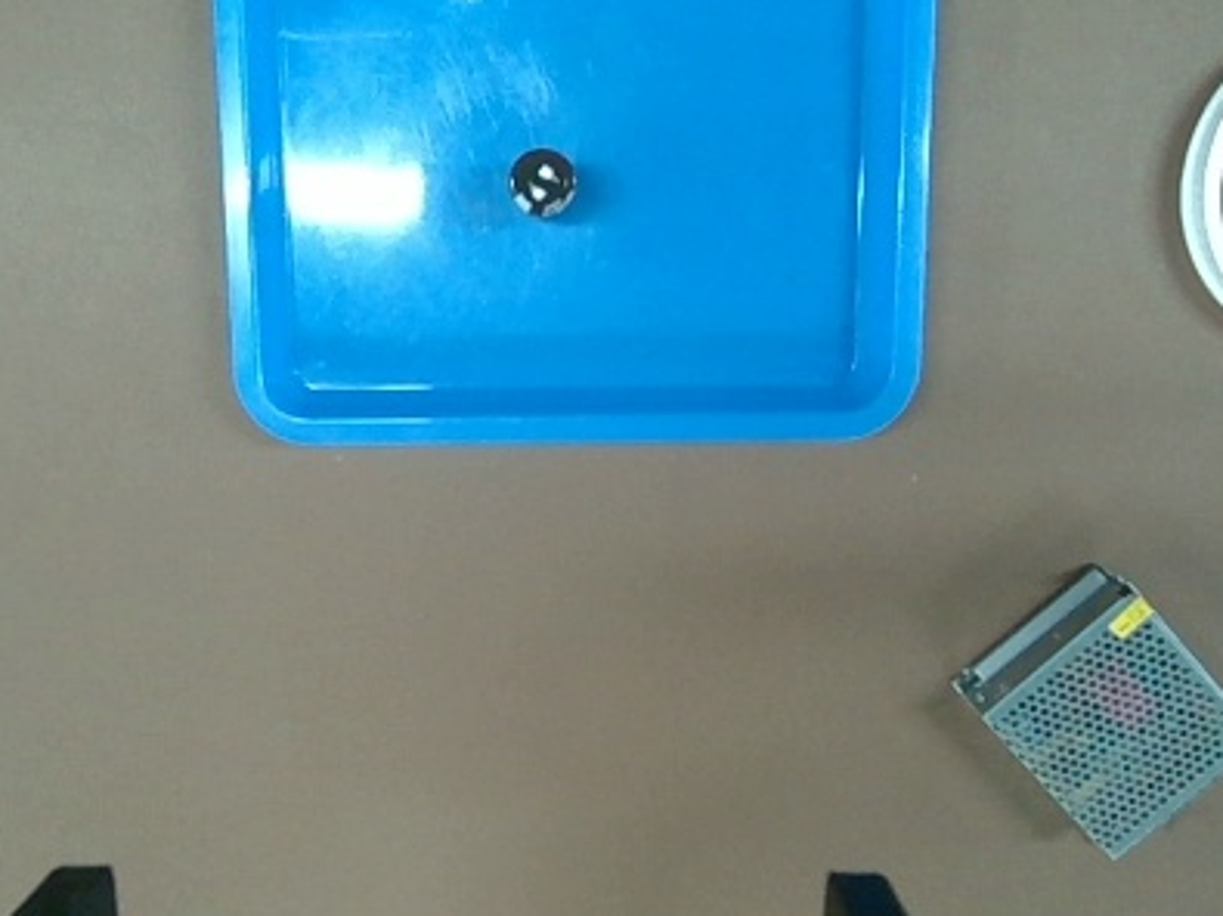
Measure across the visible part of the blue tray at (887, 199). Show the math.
Actual span ≈ 33.6 cm
Opposite edges: (220, 159), (929, 151)
Span in pixels = √((929 − 220)² + (159 − 151)²) = 709 px
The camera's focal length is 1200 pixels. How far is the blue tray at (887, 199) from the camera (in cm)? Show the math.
Depth = focal length × actual span / span in pixels = 1200 × 33.6 / 709 = 56.9 cm
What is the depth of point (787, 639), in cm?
63.8
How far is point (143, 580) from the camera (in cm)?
63.1
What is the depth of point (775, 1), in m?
0.578
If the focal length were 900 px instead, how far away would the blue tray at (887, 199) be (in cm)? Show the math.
Depth = focal length × actual span / span in pixels = 900 × 33.6 / 709 = 42.7 cm
